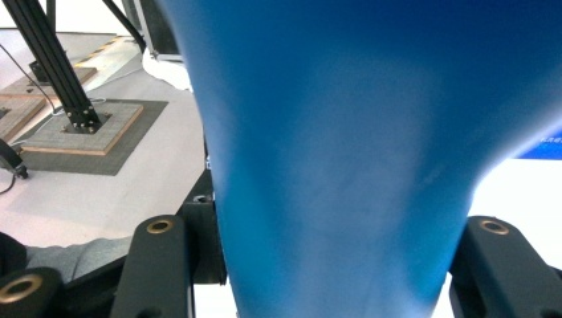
Can you tell if the spot at <86, 160> is closer to the camera than the blue wall near <332, 164>?
[1] Yes [2] No
Answer: [2] No
Can you tell if the spot at <127, 157> is closer to the camera than the spot at <129, 232>?
[1] No [2] Yes
Answer: [1] No
Can you tell if the spot at <232, 227> is closer to the camera than the spot at <536, 212>?
[1] Yes [2] No
Answer: [1] Yes
Can you tell if the spot at <123, 35> is closer to the camera than the spot at <330, 305>?
[1] No [2] Yes
Answer: [1] No
